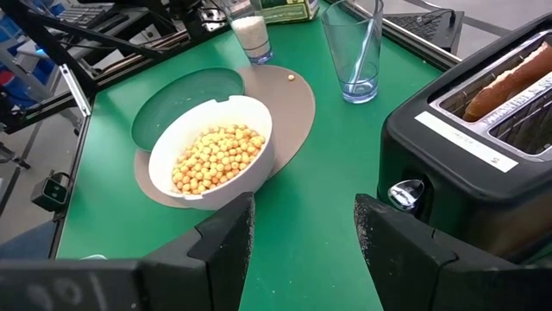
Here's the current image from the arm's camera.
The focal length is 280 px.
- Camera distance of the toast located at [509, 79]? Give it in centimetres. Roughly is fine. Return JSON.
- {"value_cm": 23}
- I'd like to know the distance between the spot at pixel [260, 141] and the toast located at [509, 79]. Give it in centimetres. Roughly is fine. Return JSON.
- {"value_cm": 30}
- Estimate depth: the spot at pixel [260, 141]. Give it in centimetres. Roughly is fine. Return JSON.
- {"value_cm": 42}
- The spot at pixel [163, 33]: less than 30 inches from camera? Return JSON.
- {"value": false}
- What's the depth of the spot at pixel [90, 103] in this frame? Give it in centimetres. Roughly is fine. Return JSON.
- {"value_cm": 81}
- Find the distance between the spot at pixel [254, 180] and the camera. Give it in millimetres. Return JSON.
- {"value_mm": 357}
